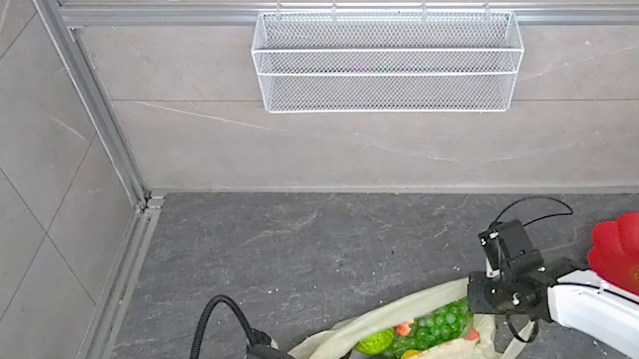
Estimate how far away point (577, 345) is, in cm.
99.5
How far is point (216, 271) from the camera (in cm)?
109.8
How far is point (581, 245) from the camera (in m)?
1.15
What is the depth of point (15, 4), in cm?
85.7
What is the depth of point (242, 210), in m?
1.21
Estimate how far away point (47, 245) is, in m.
0.94
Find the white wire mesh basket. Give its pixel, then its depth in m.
(321, 69), 0.901 m
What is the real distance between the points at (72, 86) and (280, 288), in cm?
53.2
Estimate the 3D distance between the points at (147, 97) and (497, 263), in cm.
76.3
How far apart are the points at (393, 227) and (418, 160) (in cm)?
15.8
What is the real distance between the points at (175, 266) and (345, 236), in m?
0.35
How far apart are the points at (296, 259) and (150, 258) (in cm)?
29.9
